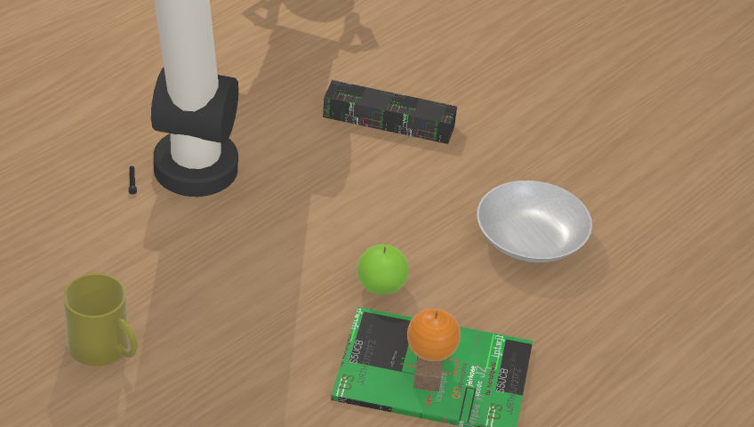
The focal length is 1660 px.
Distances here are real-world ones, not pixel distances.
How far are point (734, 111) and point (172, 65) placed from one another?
0.948m

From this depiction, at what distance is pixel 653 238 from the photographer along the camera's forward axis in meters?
2.442

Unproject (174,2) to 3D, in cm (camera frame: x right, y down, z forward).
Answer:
(-26.3, -27.4, 215.9)

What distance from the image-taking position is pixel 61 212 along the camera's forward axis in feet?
7.874

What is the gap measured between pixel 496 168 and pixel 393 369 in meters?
0.460

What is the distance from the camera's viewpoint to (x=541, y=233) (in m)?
2.429

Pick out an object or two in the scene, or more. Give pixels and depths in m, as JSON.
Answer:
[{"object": "box", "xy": [389, 111], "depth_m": 2.557}, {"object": "book", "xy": [466, 375], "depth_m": 2.205}]

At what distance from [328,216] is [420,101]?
0.269 m

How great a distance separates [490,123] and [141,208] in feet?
1.882

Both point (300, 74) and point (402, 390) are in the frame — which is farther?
point (300, 74)

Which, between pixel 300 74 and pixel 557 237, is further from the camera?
pixel 300 74

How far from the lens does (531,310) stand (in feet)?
7.597

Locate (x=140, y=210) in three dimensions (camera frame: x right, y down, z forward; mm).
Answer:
(-343, -5, 2414)

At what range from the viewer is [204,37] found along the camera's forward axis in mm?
2238

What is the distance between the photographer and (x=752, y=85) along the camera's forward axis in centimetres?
273.4

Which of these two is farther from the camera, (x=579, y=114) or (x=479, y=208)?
(x=579, y=114)

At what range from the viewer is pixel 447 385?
7.184 feet

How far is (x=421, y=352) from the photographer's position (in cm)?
215.1
